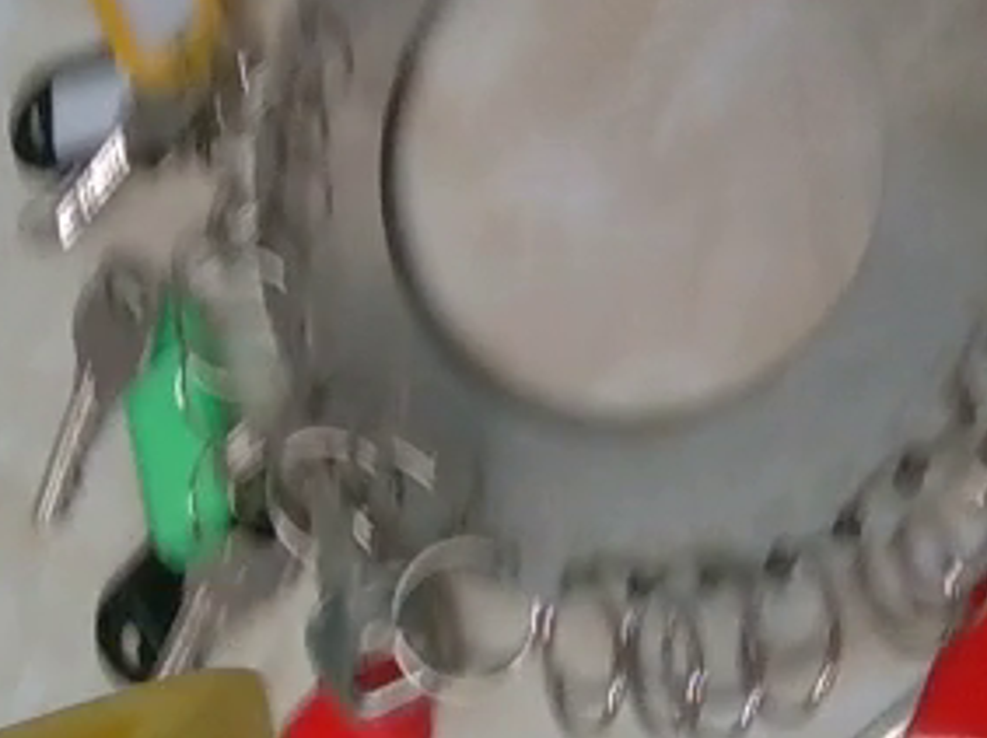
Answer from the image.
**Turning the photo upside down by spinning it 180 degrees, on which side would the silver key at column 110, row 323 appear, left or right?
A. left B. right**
B

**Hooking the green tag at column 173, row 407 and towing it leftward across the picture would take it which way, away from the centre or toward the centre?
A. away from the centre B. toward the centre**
A

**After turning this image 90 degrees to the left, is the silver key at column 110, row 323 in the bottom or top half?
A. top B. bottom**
B

